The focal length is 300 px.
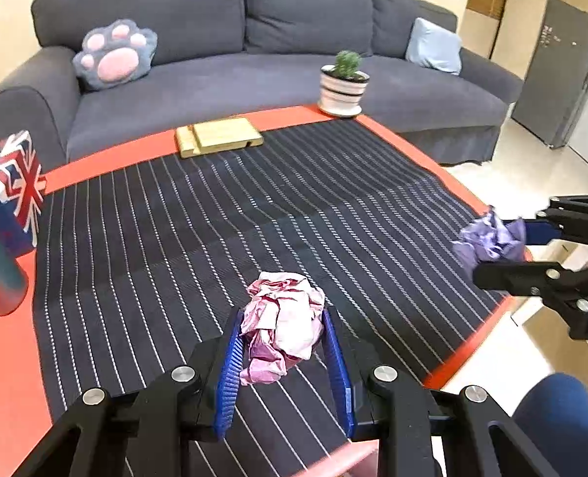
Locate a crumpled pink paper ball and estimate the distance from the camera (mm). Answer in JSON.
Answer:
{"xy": [282, 323], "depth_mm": 99}

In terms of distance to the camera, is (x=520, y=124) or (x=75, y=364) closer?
(x=75, y=364)

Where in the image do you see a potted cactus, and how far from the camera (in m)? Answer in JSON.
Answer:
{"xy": [343, 83], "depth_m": 0.507}

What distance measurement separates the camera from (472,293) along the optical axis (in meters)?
0.30

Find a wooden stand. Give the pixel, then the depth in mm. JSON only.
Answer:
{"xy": [219, 135], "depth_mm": 440}

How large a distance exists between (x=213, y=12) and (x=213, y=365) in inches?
47.18

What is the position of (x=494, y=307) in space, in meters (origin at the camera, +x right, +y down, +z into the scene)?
(0.237, 0.079, 0.292)

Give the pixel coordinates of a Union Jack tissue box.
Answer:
(18,185)

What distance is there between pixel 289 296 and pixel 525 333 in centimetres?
112.8

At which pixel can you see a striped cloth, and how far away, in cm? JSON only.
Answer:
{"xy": [230, 215], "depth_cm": 34.2}

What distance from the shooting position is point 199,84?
736 millimetres

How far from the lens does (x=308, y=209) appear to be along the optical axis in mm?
360

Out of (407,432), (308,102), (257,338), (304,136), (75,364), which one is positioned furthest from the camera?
(308,102)

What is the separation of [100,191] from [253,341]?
1.210 feet

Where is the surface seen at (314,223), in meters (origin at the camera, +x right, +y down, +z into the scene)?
(0.024, -0.017, 0.346)

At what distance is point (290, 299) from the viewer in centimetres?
10.6

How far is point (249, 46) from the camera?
1.04 m

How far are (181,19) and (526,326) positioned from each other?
5.310 feet

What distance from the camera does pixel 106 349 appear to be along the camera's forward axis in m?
0.21

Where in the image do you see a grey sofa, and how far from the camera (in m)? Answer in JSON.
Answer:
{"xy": [280, 73], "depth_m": 0.851}

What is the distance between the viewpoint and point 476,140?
1.39 m

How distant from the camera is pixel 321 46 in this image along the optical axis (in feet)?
3.64

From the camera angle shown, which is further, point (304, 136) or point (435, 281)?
point (304, 136)
